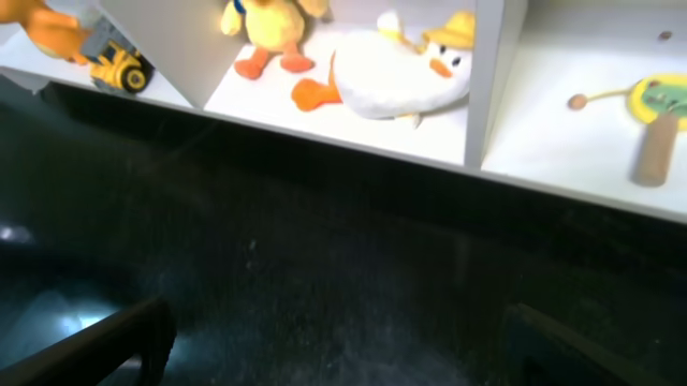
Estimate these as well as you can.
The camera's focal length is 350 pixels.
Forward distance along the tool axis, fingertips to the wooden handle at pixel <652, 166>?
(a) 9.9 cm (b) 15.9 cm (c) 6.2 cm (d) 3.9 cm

(b) 15.9 cm

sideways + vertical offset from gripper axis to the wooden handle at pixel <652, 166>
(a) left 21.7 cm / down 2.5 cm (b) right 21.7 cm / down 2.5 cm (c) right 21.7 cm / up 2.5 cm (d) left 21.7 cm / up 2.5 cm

(b) right 21.7 cm / down 2.5 cm

